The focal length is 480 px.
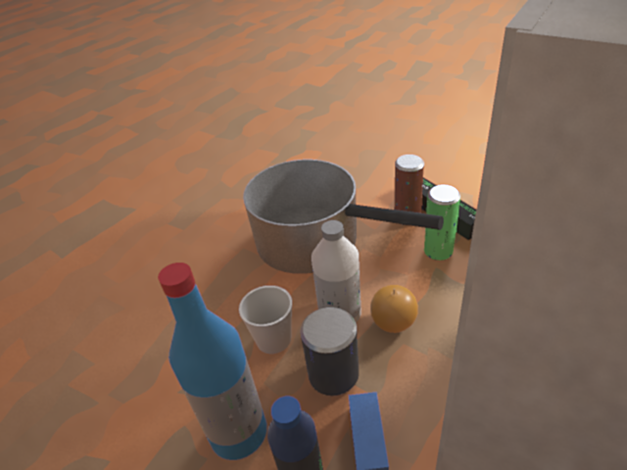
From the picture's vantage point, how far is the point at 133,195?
3.630ft

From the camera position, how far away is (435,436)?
61.9 cm

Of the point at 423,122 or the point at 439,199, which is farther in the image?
the point at 423,122

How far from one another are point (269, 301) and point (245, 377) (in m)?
0.207

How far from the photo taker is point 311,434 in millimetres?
522

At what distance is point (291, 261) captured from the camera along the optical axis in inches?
33.50

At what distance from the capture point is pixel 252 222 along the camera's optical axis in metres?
0.849

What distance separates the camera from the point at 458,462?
0.532 m

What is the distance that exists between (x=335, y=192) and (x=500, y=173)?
67.4 centimetres

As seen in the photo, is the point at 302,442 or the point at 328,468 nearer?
the point at 302,442

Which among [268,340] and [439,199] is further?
[439,199]

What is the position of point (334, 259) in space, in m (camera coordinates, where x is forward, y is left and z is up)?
(0.681, -0.030, -0.035)

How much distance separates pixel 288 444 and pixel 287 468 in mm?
47

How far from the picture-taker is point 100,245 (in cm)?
98.4

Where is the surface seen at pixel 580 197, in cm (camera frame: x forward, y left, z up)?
(27.0, -15.4, 2.2)

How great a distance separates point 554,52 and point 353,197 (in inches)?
23.79

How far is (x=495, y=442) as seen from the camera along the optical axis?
469 millimetres

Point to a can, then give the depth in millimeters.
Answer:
(409, 183), 870 millimeters

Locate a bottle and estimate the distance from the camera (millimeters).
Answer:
(212, 369), 506 millimeters
